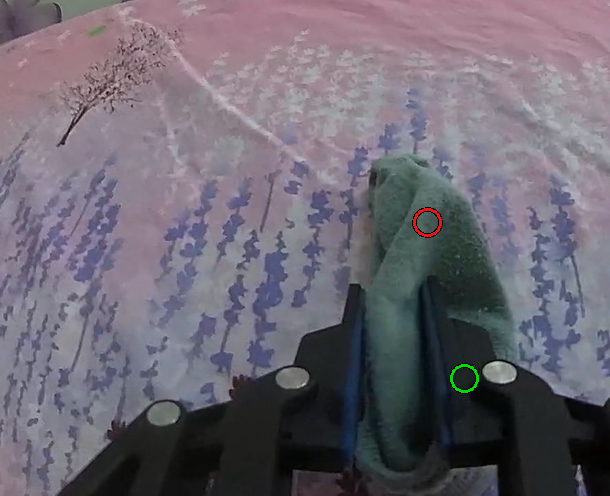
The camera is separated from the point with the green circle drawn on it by 3.0 inches.
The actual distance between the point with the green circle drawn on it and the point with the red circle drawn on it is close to 2.1 inches.
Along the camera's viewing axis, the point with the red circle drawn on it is 4.6 inches out.
